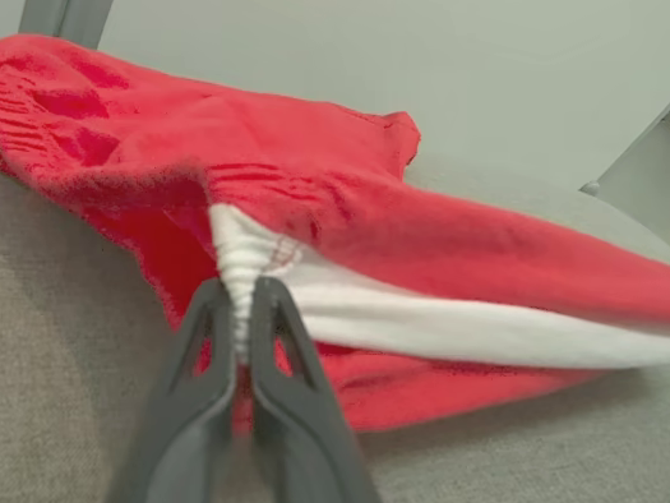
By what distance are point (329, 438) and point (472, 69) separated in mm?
838

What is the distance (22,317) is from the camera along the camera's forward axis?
161mm

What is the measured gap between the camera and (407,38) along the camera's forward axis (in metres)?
0.764

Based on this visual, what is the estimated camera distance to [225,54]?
2.147 feet

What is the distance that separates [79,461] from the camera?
0.141 m

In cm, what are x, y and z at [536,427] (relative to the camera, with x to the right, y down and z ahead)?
(7.7, 6.9, 25.8)

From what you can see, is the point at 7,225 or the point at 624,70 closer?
the point at 7,225

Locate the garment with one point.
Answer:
(300, 194)

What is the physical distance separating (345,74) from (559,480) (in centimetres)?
59.4

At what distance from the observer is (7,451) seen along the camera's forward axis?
132 millimetres

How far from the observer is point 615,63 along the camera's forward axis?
0.986m

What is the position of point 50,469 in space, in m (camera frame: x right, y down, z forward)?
(-0.066, 0.051, 0.136)

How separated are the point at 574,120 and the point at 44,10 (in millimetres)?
804

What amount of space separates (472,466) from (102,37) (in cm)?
52.3

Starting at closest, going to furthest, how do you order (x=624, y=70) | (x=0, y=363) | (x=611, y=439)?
(x=0, y=363), (x=611, y=439), (x=624, y=70)

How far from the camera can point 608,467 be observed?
0.868 ft

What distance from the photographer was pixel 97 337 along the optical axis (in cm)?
17.0
